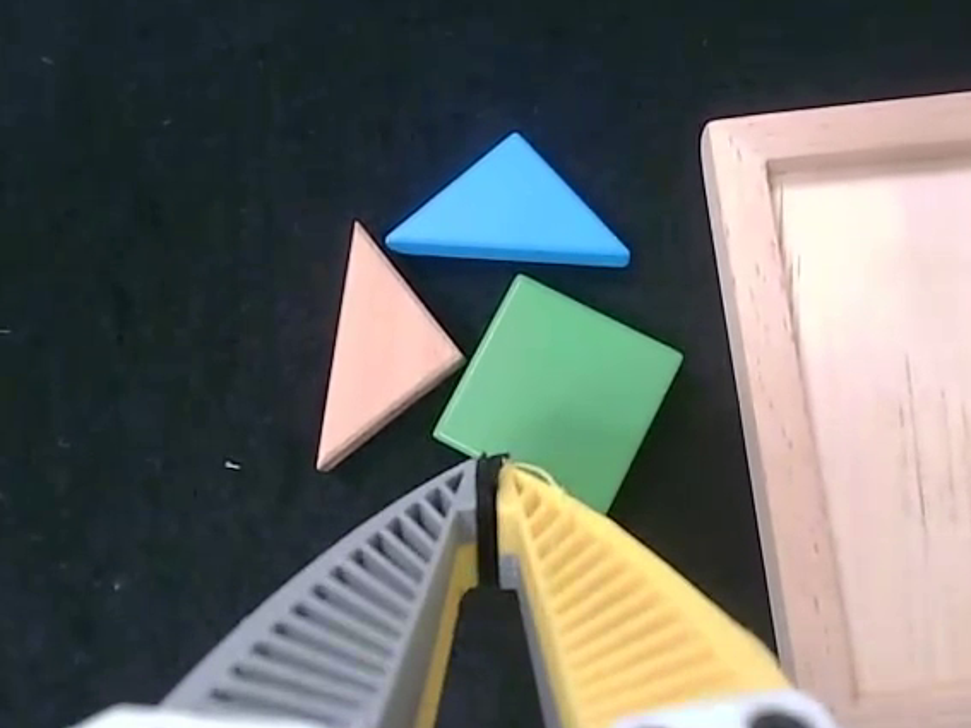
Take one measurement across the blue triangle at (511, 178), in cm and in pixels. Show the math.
Real size ≈ 2.5 cm
Endpoints: (506, 261), (515, 133)
Apparent size = √((515 − 506)² + (261 − 133)²) = 128 px
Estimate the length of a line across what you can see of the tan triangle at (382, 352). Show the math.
Real size ≈ 2.4 cm
Endpoints: (335, 345), (460, 365)
Apparent size = √((460 − 335)² + (365 − 345)²) = 127 px
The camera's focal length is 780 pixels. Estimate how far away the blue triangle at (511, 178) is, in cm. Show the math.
Depth = focal length × real size ÷ apparent size = 780 × 2.5 ÷ 128 = 15.2 cm
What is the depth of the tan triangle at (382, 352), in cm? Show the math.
Depth = focal length × real size ÷ apparent size = 780 × 2.4 ÷ 127 = 14.7 cm
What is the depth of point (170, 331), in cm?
15.7
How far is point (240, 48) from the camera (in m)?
0.166
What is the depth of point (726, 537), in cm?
14.7
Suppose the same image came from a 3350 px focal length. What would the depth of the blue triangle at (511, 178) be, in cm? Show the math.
Depth = focal length × real size ÷ apparent size = 3350 × 2.5 ÷ 128 = 65.4 cm
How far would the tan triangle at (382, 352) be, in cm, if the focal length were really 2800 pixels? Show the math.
Depth = focal length × real size ÷ apparent size = 2800 × 2.4 ÷ 127 = 52.9 cm
